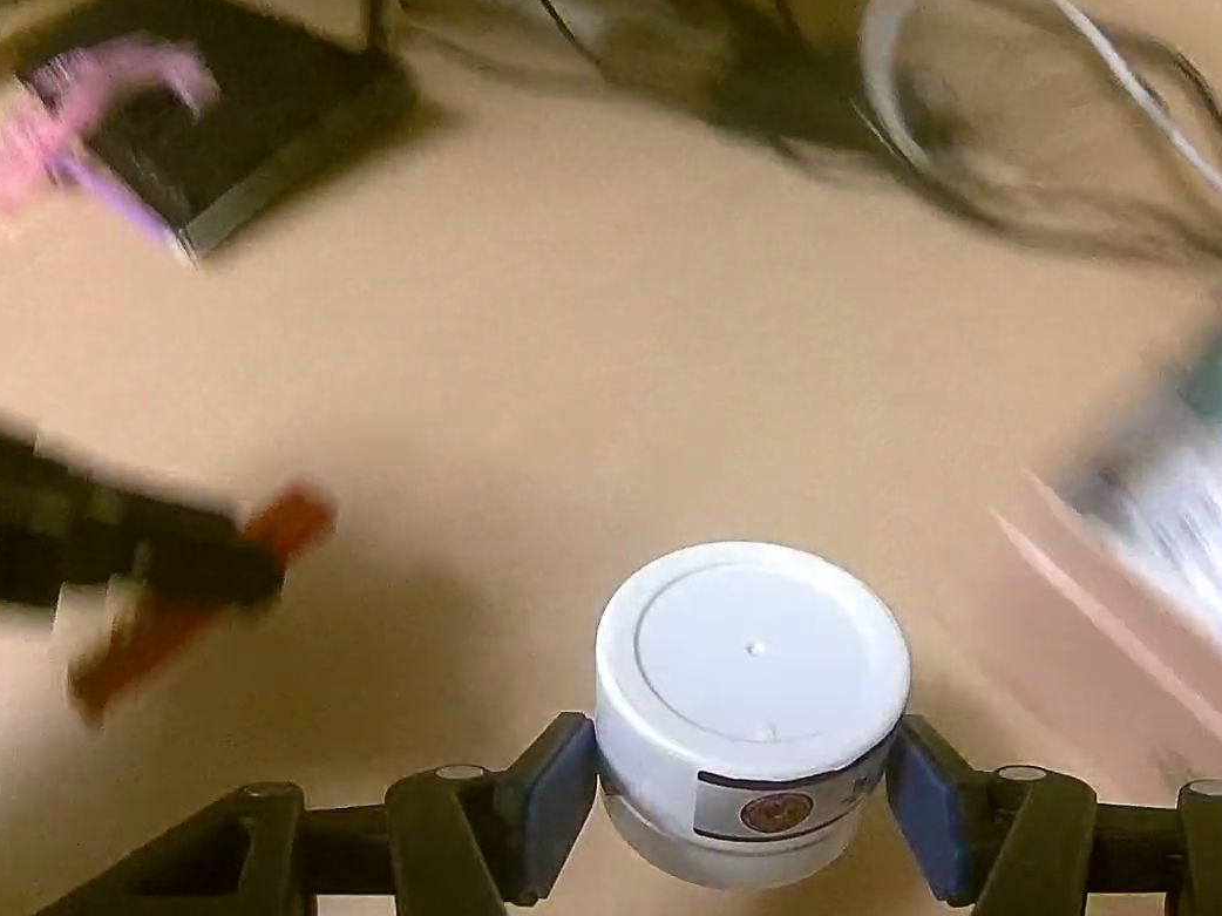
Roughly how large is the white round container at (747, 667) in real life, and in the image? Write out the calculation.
Real span: about 5.6 cm
Edge pixels: (752, 543), (752, 886)
Span in the image = 886 - 543 = 343 px
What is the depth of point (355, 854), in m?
0.084
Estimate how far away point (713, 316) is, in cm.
32.5
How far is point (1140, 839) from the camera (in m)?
0.085
